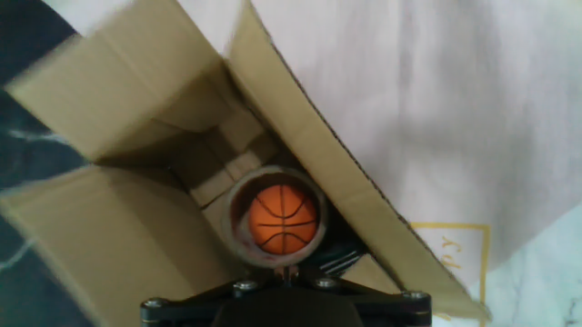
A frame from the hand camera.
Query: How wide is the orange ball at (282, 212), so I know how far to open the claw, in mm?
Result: 55 millimeters
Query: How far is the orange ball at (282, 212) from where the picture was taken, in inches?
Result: 13.0 inches
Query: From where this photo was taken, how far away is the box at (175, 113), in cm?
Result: 27.5 centimeters
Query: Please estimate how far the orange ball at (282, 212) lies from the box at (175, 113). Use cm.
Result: 11.5 centimeters
